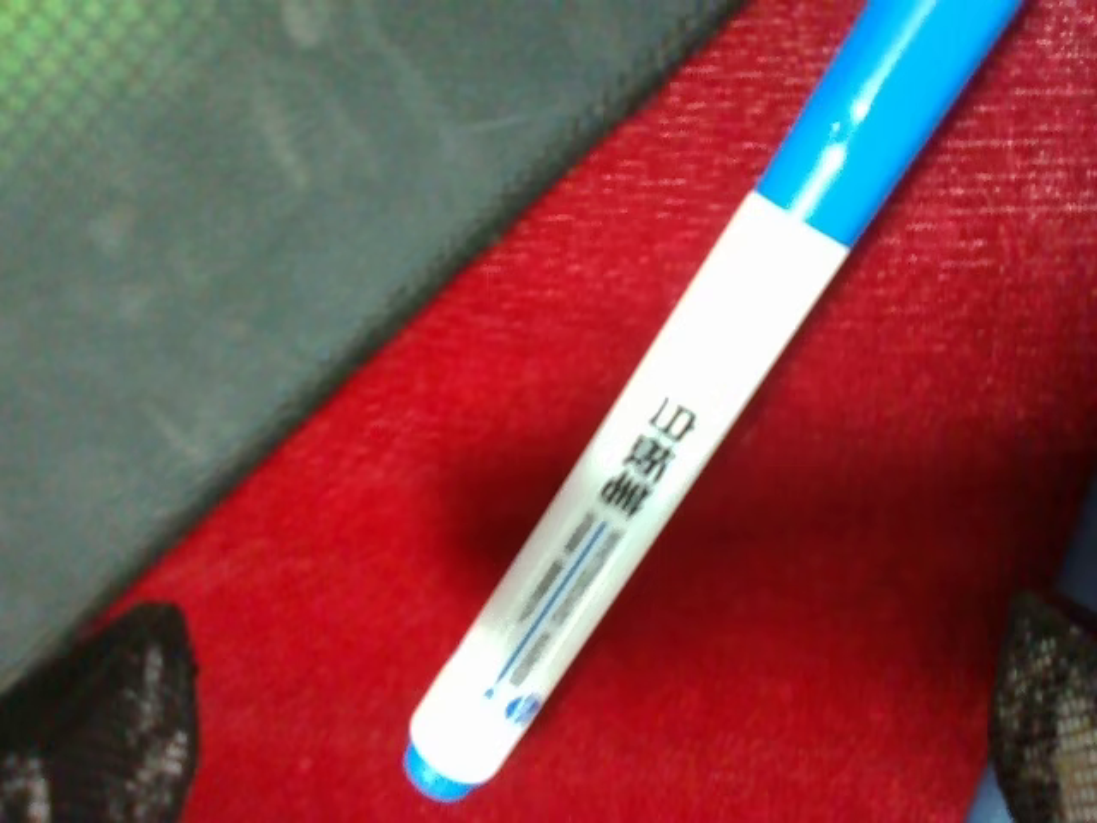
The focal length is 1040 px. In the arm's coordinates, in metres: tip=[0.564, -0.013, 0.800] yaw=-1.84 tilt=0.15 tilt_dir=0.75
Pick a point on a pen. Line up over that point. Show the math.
Pen: pixel (912, 52)
Spot straight below the gripper: (589, 551)
Gap right in the image ≈ 0.037 m
Gap up in the image ≈ 0.068 m
Image right, in the arm's axes = (cos(yaw), sin(yaw)) = (cos(-1.84), sin(-1.84)) = (-0.266, -0.964)
Image up, in the arm's axes = (-sin(yaw), cos(yaw)) = (0.964, -0.266)
Move = gap right × image right + gap up × image up = 0.037 × (-0.266, -0.964) + 0.068 × (0.964, -0.266) = (0.056, -0.054) m
Goal = tip + move = (0.564, -0.013) + (0.056, -0.054) = (0.620, -0.067) m
Length of the move = √(0.056² + (-0.054)²) = 0.078 m
Lined up already (within 0.02 m)? 0.078 ≥ 0.02, so no
